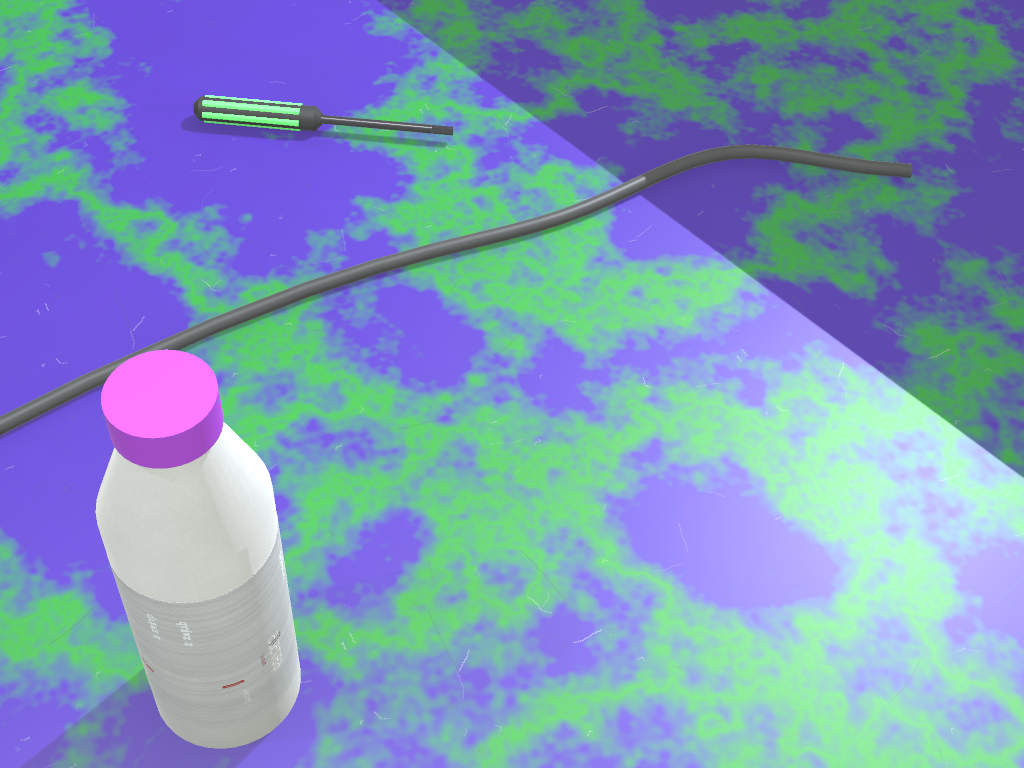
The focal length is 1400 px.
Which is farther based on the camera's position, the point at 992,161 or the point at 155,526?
the point at 992,161

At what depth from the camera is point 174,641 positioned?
16.36 inches

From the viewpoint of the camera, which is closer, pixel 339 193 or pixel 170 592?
pixel 170 592

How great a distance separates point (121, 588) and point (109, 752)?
89mm

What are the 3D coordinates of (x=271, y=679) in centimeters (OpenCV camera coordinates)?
(-7.8, 9.5, 45.2)

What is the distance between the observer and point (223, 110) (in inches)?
26.23

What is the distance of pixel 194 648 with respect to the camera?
16.45 inches

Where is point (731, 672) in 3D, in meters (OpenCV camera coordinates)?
(0.078, 0.102, 0.496)

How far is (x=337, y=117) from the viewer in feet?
2.195

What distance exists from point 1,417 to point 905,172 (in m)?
0.420

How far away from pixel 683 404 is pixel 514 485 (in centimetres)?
8.2

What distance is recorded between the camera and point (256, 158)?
660mm

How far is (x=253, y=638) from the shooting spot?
42.7 cm

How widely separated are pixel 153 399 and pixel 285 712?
15.6 centimetres

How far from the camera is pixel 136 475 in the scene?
1.223ft

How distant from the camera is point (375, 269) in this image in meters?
0.610

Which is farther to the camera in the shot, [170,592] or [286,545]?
[286,545]

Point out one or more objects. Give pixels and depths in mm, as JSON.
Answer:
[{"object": "bottle", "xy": [196, 553], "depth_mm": 384}]
